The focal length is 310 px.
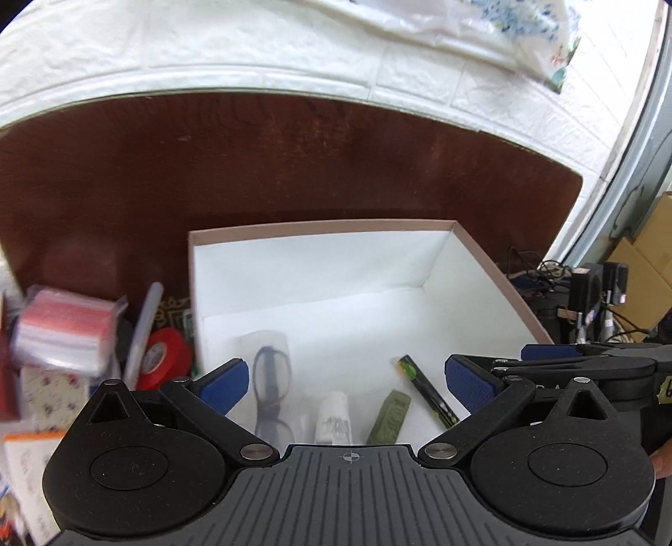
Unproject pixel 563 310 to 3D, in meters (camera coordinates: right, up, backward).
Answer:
(0.303, -0.035, -0.368)

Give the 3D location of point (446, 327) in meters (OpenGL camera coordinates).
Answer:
(0.130, -0.055, -0.401)

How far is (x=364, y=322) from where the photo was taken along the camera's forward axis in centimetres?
37.7

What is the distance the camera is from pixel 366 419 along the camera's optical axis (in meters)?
0.29

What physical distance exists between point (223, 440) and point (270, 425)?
218 millimetres

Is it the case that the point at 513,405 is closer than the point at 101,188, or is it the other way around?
the point at 513,405

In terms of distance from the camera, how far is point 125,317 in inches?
10.57

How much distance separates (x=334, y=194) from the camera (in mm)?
290

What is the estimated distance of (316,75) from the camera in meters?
0.22

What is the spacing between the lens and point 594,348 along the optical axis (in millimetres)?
175

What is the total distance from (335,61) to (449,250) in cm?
26.0

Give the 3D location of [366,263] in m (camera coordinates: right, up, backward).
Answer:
(0.020, 0.026, -0.357)

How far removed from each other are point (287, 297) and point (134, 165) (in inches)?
8.45

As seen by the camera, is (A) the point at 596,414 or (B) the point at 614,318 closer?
(A) the point at 596,414

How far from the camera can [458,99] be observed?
0.29 m

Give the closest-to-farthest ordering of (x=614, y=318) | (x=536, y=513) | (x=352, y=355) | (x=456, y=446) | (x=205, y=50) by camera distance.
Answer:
(x=536, y=513) → (x=456, y=446) → (x=205, y=50) → (x=352, y=355) → (x=614, y=318)

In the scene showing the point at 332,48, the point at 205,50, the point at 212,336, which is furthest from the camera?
the point at 212,336

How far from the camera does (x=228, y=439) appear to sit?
0.208 feet

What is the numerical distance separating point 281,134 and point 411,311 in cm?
27.5

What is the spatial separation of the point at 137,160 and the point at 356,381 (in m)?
0.29

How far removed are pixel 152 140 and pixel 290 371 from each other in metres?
0.25

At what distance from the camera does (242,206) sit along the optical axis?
258 millimetres
